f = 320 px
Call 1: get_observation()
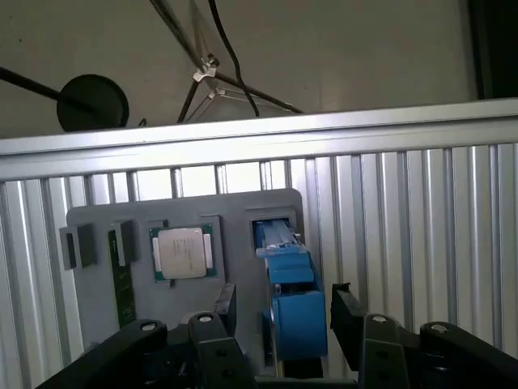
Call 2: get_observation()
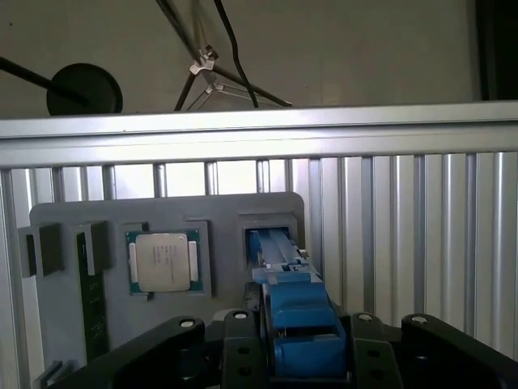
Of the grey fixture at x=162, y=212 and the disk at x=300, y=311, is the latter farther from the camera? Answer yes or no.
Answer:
no
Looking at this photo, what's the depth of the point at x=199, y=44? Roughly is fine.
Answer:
approx. 105 cm
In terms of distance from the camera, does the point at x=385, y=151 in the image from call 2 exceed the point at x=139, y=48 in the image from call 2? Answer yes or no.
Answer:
no
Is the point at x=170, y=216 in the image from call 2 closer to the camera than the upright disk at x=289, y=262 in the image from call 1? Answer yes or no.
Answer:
no
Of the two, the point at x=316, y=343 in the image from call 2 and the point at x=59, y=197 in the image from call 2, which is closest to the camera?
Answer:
the point at x=316, y=343 in the image from call 2
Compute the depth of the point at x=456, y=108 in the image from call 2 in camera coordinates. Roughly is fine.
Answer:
approx. 25 cm
